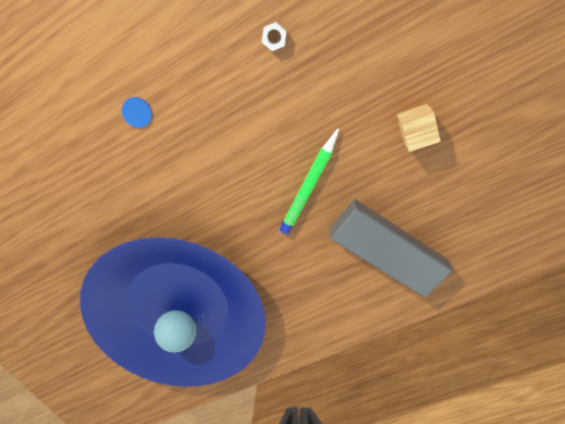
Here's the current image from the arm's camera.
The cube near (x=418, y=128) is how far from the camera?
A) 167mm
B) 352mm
B)
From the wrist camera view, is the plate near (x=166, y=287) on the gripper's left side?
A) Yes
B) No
A)
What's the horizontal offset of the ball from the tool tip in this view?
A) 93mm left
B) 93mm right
A)
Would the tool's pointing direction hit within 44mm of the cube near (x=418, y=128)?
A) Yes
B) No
B)
